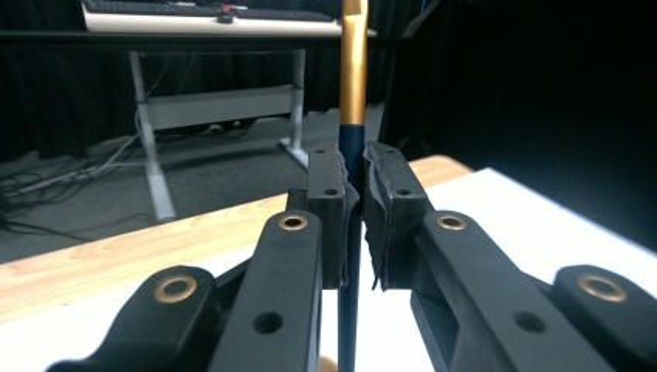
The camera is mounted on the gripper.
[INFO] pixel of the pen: column 352, row 93
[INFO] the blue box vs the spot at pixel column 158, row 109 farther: not in view
